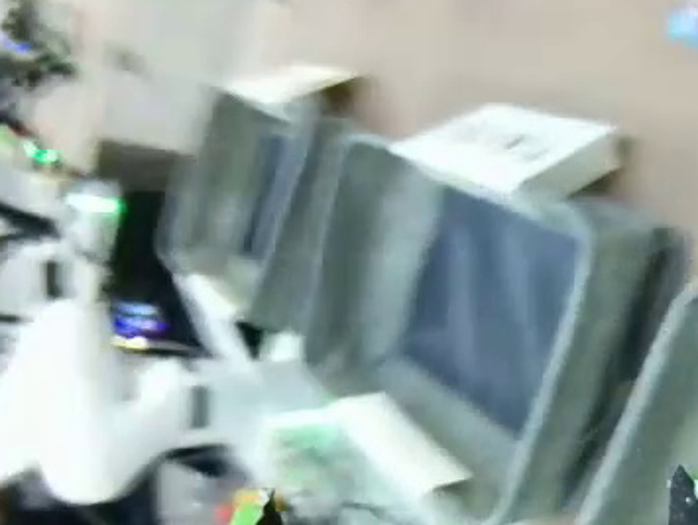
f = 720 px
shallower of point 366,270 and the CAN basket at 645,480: The CAN basket at 645,480.
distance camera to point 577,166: 0.484 m.
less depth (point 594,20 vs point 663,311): Point 663,311.
